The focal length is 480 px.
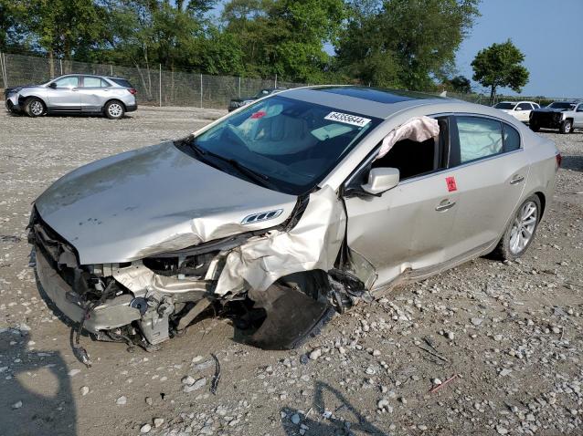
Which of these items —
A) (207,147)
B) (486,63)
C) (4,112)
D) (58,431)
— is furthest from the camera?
(486,63)

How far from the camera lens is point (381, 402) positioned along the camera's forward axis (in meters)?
2.86

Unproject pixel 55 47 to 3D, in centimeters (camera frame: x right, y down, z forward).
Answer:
(-1443, -1041, 2941)

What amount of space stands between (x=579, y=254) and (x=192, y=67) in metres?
32.9

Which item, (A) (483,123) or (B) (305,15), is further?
(B) (305,15)

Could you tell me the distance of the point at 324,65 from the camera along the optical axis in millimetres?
45626

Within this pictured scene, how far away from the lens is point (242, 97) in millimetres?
33969

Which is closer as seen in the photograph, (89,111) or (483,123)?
(483,123)

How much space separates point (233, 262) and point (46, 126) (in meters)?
13.7

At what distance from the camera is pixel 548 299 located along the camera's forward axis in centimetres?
444

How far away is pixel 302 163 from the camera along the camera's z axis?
3.56 metres

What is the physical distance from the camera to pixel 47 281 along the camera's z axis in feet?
10.1

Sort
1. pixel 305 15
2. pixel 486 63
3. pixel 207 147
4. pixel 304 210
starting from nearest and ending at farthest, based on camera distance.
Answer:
pixel 304 210 → pixel 207 147 → pixel 305 15 → pixel 486 63

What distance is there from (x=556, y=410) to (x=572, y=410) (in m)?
0.09

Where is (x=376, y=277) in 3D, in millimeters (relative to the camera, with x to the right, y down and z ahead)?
(648, 454, 3652)

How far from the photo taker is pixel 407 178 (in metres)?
3.75

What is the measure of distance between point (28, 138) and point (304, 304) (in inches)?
425

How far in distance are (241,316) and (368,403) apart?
1.04m

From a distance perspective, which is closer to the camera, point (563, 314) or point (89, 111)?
point (563, 314)

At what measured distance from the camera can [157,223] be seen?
2797mm

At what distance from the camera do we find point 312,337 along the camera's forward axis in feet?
11.1

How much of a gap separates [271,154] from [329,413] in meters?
1.93

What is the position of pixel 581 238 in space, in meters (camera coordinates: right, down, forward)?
(3.82, 0.27, 6.33)
